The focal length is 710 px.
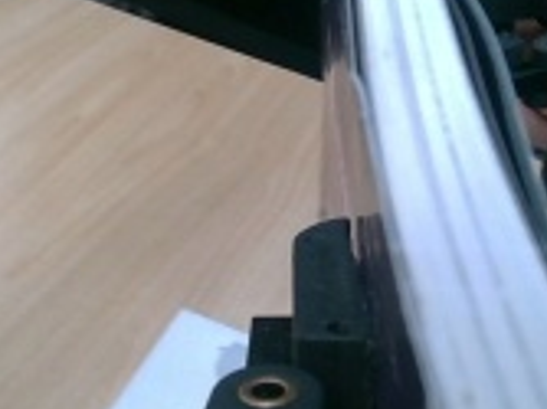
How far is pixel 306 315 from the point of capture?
0.085 m

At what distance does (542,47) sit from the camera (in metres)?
0.210

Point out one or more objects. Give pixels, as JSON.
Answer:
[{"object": "magazine", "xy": [460, 253]}]

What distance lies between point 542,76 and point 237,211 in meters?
0.285

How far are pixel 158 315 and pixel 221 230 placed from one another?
7.6cm

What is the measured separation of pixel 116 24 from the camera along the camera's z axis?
61.8 centimetres

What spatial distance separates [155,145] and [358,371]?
0.446 meters

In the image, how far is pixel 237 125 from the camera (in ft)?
1.752

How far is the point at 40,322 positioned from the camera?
15.74 inches

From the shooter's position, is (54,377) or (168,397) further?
(54,377)

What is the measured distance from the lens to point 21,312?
0.404 meters

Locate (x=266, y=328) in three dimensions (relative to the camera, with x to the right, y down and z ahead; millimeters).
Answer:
(-1, 17, 94)

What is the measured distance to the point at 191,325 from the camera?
36.1cm

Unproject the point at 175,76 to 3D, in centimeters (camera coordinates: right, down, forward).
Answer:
(-7.7, -10.1, 57.2)

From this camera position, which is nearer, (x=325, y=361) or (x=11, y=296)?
(x=325, y=361)

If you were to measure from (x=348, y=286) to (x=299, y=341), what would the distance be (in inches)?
0.53

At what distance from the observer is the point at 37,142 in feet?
1.661

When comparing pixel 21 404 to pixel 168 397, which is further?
pixel 21 404
